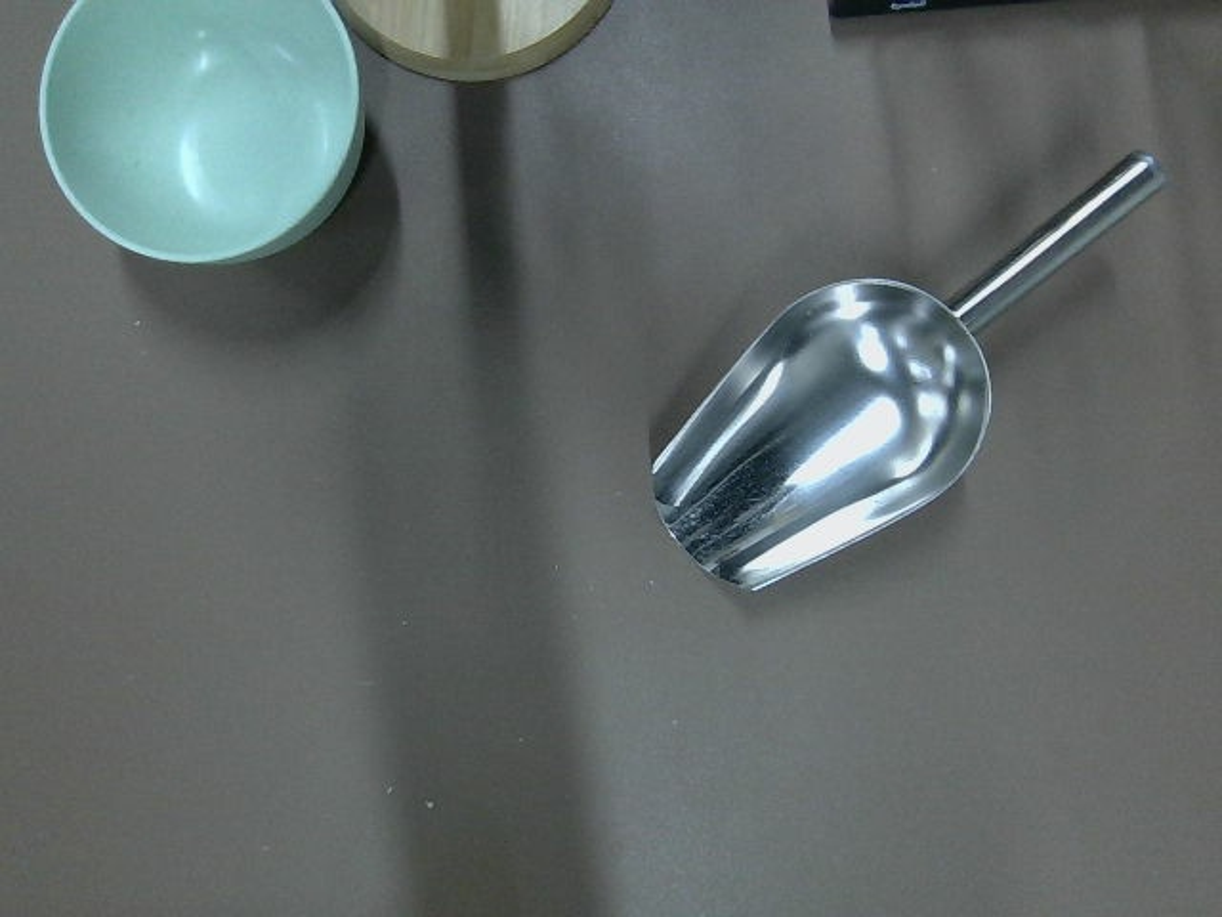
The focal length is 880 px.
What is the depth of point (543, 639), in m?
0.399
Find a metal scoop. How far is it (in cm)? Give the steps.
Location: (850, 415)
Opposite edges: (879, 279), (970, 461)
Apparent size = sqrt((970 - 879)^2 + (461 - 279)^2) = 203 px
Real size ≈ 8.1 cm
Depth = focal length * real size / apparent size = 880 * 8.1 / 203 = 35.1 cm
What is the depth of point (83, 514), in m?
0.413
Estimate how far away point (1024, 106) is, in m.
0.393
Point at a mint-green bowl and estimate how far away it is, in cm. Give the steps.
Location: (201, 123)
Opposite edges: (42, 131), (361, 131)
Apparent size = 361 - 42 = 319 px
Real size ≈ 13.3 cm
Depth = focal length * real size / apparent size = 880 * 13.3 / 319 = 36.7 cm
